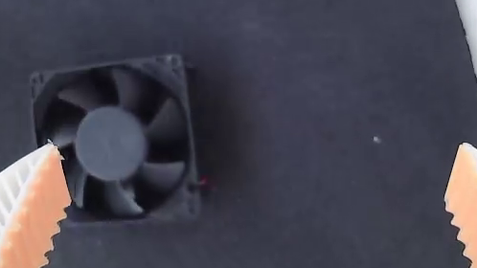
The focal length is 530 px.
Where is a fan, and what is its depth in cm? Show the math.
Pixel: (117, 124)
Edge pixels: (86, 70), (155, 207)
Size in the image = √((155 − 86)² + (207 − 70)²) = 153 px
Real size ≈ 8.7 cm
Depth = focal length × real size ÷ size in the image = 530 × 8.7 ÷ 153 = 30.1 cm
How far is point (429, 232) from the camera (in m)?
0.317
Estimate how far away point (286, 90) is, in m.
0.321
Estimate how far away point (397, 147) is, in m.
0.320
